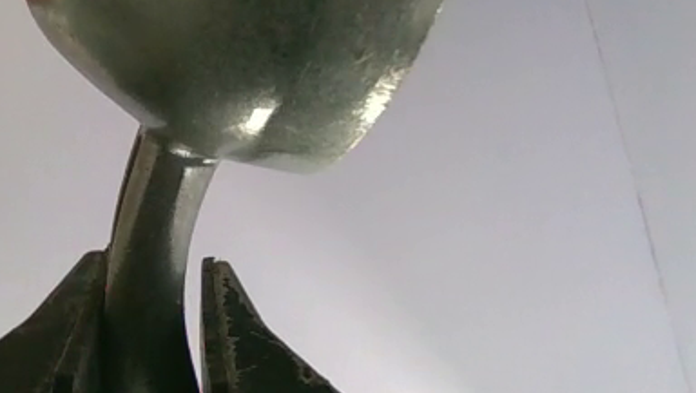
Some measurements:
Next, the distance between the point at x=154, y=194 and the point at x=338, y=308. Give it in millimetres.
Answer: 714 mm or so.
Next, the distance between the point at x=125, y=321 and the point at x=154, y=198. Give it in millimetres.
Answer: 18 mm or so.
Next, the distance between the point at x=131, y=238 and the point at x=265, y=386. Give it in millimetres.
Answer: 34 mm or so.
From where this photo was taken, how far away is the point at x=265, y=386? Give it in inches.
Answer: That's 3.3 in.
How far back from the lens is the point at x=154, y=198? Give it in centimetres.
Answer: That's 10.4 cm.
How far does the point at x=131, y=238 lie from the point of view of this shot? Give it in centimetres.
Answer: It's about 10.6 cm away.
